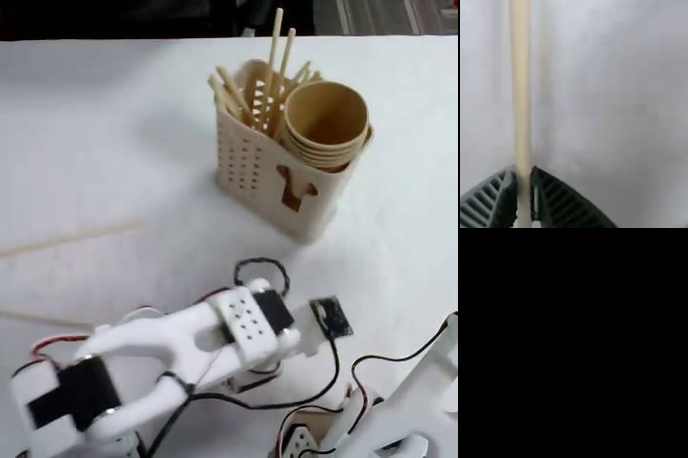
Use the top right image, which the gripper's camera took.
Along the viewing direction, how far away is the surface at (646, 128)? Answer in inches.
Maybe 5.6 in.
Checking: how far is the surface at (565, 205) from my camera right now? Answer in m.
The depth is 0.108 m.
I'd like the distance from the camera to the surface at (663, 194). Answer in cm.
The camera is 16.7 cm from the surface at (663, 194).
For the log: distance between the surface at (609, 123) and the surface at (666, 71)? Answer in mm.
Roughly 30 mm.
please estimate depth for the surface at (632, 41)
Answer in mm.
I'd estimate 120 mm.
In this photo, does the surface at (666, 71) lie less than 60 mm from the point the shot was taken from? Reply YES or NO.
NO.
